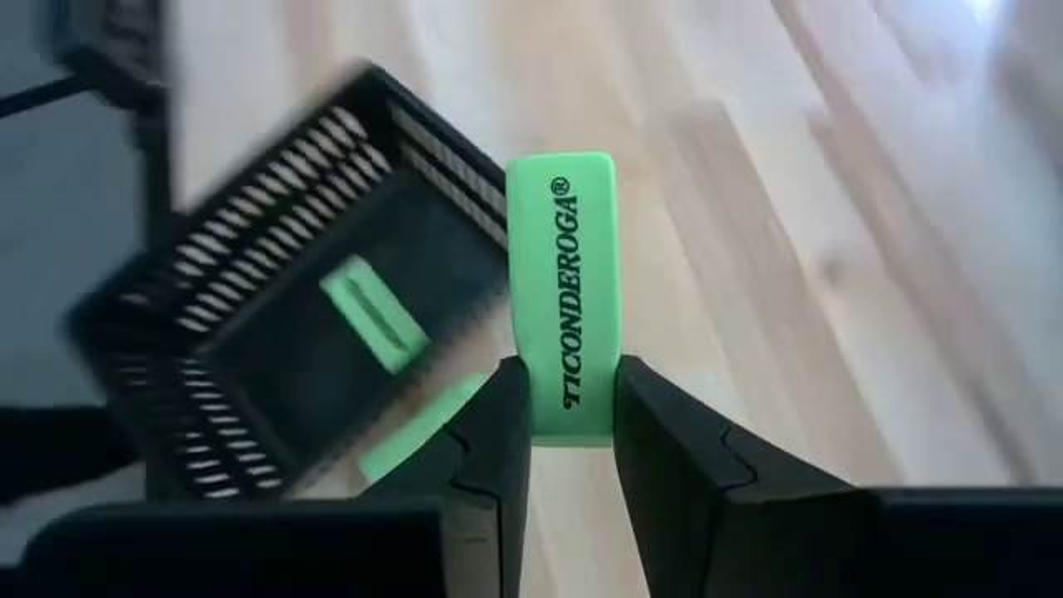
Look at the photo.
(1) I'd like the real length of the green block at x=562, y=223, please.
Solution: Roughly 5.3 cm.
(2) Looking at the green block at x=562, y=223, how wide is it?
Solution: 1.9 cm, roughly.
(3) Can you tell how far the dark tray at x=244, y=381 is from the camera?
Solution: 23.8 cm or so.
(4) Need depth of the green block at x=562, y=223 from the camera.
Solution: It's roughly 9.6 cm from the lens.
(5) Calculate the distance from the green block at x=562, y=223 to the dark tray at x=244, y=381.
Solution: Approximately 20.0 cm.
